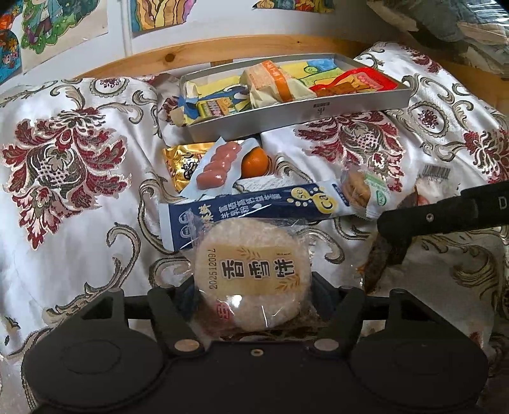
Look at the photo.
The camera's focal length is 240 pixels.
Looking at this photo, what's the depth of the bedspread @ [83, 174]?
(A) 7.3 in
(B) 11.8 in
A
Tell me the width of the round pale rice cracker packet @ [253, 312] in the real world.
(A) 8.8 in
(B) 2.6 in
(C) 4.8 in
B
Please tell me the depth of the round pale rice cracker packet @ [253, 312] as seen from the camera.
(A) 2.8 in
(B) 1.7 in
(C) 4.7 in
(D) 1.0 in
C
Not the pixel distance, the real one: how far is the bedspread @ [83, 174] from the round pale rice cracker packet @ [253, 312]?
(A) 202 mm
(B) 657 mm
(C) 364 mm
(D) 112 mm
A
